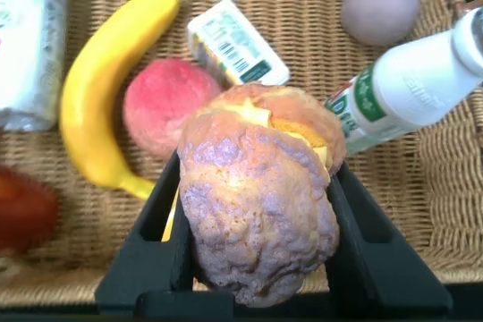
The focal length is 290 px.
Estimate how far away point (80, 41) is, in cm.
25.1
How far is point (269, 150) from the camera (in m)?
0.076
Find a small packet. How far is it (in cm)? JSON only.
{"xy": [236, 44], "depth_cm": 22.0}
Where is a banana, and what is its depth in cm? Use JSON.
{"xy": [105, 98], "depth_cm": 21.3}
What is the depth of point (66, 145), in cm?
20.3
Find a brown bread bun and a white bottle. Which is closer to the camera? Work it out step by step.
Brown bread bun: at (256, 210), depth ≈ 7.2 cm
White bottle: at (421, 76), depth ≈ 14.9 cm
Depths: 7.2 < 14.9
Answer: brown bread bun
